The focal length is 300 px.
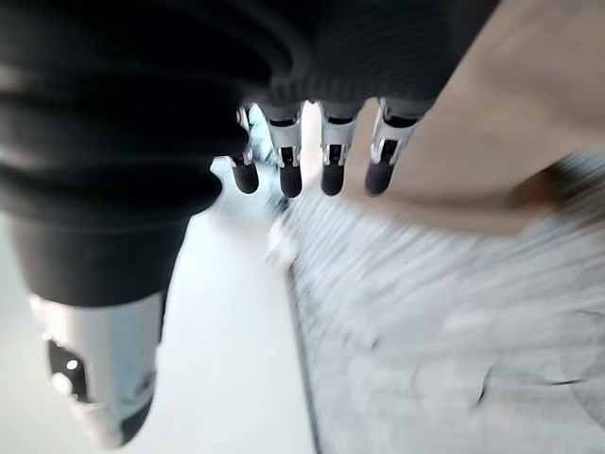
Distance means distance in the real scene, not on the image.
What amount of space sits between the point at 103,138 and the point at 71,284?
4.3cm

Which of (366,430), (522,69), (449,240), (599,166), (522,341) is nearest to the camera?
(522,69)

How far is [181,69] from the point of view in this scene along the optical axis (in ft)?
0.204

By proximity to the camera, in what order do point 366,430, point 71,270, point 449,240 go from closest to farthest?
point 71,270, point 449,240, point 366,430

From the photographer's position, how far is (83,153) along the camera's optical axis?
0.204 feet

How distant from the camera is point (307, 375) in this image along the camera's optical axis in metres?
1.919

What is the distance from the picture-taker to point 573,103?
0.957 ft

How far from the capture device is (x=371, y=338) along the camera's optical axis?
1132mm

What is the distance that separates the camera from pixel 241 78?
70mm

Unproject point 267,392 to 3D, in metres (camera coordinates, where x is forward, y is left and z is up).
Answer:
(1.892, 0.133, -0.955)

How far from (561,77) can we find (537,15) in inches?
2.93

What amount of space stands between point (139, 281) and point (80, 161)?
0.038 metres

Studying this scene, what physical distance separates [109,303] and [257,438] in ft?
6.791

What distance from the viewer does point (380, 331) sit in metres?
1.062

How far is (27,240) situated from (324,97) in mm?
89

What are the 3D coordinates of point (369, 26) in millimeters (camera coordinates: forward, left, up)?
(70, -19, 51)

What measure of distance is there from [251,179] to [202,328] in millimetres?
1888

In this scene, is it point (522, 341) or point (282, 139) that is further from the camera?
point (522, 341)

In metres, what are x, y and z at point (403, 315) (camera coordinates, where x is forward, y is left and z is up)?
(0.939, -0.359, -0.230)

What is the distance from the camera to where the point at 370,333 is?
113.7cm

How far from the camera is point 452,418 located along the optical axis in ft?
2.593

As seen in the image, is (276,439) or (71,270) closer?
(71,270)

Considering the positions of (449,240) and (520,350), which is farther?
(449,240)
